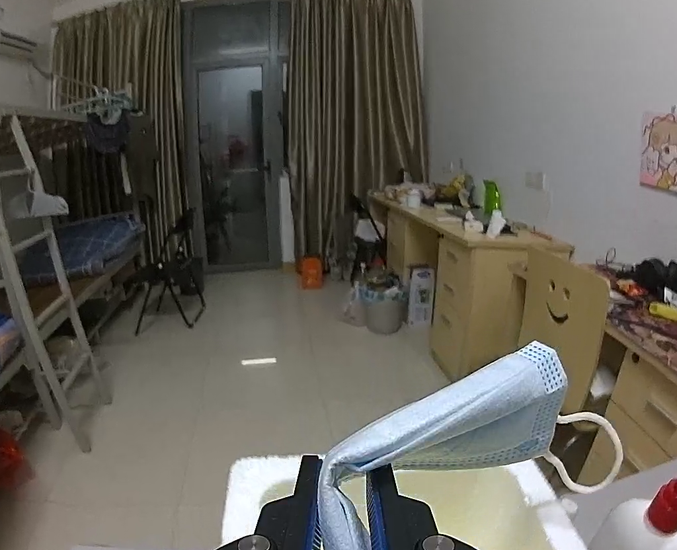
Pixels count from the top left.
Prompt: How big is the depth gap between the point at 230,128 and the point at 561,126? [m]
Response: 1.69 m.

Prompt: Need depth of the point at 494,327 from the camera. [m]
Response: 1.69 m.

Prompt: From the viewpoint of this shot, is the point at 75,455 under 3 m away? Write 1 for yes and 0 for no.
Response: 1

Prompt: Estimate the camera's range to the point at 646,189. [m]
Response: 1.21 m.

